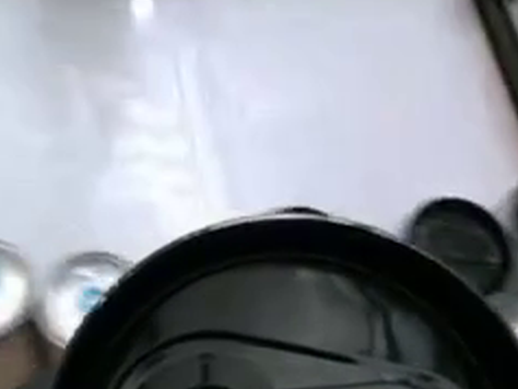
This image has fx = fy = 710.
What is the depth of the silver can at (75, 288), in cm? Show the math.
True size ≈ 4.7 cm
Endpoints: (40, 331), (102, 255)
Size in pixels = √((102 - 40)² + (331 - 255)²) = 98 px
Depth = focal length · true size / size in pixels = 710 · 4.7 / 98 = 34.1 cm
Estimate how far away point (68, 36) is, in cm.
60.7
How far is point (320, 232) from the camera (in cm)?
8.4
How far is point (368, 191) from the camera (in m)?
0.584
